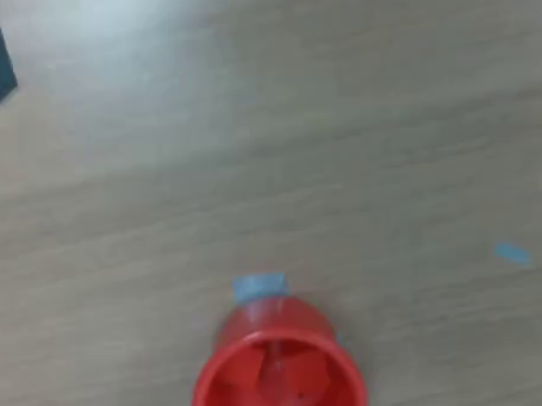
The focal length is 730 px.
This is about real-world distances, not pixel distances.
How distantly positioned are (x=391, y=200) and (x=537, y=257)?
0.333 feet

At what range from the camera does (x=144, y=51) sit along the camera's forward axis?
42.5 centimetres

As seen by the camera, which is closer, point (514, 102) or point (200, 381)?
point (200, 381)

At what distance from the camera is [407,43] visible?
0.426 m

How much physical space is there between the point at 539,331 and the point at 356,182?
0.156 m

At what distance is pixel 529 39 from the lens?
0.429 m

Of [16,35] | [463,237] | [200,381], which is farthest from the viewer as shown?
[463,237]

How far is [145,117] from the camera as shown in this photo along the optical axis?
433mm

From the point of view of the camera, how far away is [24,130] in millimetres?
433

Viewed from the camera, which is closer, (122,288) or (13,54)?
(13,54)

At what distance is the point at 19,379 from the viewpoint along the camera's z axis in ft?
1.543

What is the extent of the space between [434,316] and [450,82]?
0.149m

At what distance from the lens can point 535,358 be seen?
478mm

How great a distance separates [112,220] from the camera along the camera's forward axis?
44.7 centimetres

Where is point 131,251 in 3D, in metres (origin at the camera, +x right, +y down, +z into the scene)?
(-0.086, 0.030, 0.452)

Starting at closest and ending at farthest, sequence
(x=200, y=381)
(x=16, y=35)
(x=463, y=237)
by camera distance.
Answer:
(x=200, y=381) → (x=16, y=35) → (x=463, y=237)

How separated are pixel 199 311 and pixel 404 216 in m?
0.142

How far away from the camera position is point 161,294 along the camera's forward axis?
1.507 ft

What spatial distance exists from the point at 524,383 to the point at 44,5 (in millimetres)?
381

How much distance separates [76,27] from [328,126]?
0.157m

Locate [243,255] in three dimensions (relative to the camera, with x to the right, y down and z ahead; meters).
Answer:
(-0.017, 0.033, 0.455)

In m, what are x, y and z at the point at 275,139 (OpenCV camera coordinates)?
(0.003, -0.038, 0.438)

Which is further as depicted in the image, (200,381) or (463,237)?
(463,237)
